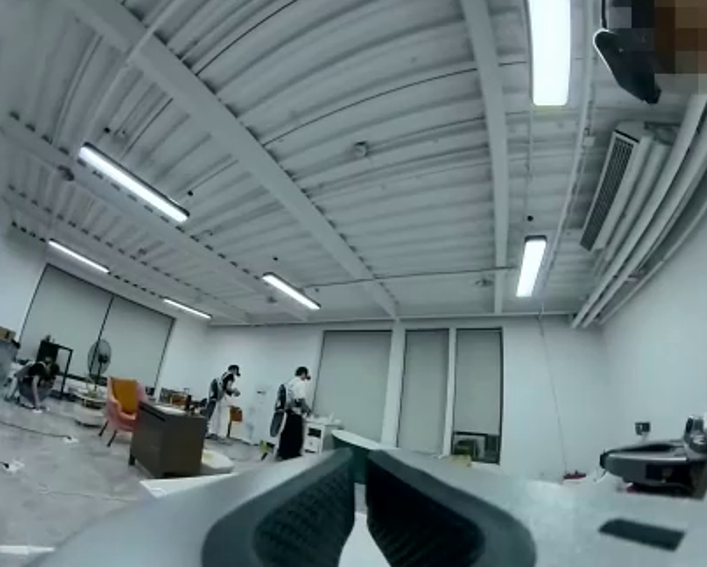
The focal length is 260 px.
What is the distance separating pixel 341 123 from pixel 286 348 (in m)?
4.582

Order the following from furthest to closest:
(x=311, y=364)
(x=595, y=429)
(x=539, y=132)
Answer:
1. (x=311, y=364)
2. (x=595, y=429)
3. (x=539, y=132)

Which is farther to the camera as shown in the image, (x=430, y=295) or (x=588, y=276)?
(x=430, y=295)

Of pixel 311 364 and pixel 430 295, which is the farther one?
pixel 311 364

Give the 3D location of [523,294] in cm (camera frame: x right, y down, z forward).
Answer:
(205.1, 7.8, 287.2)

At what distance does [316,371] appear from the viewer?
495.6 centimetres

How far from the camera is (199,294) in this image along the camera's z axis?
5.191 m

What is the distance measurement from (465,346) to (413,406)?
1352 millimetres

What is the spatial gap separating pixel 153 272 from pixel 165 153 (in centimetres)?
318.0

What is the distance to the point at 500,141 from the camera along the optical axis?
1.490m

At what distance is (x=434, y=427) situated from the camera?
12.330ft

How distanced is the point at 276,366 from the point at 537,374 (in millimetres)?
4896

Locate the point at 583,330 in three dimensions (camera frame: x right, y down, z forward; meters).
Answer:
(3.620, 0.628, 3.323)

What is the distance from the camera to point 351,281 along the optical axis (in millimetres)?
3662

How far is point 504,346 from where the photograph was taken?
3809mm

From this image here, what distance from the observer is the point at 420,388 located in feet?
13.644

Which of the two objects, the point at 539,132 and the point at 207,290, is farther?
the point at 207,290

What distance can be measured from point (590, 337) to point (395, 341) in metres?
3.287

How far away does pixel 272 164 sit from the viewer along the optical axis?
2.144m

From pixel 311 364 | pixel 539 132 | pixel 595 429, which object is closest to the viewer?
pixel 539 132

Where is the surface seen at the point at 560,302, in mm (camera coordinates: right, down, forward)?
(3195, 205, 3463)

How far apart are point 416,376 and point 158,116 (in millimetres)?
4723

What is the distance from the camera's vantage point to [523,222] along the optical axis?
2.330m
